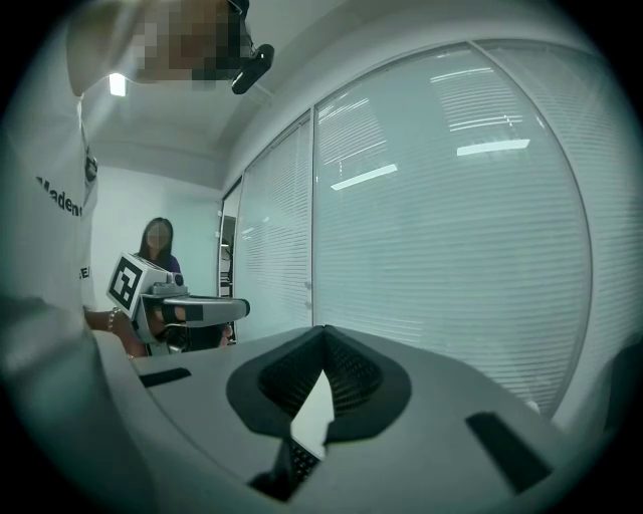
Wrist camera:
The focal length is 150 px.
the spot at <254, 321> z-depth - 1.027 m
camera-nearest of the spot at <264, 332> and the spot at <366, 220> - the spot at <366, 220>
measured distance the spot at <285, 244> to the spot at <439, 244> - 0.734 m
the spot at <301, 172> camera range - 0.836 m
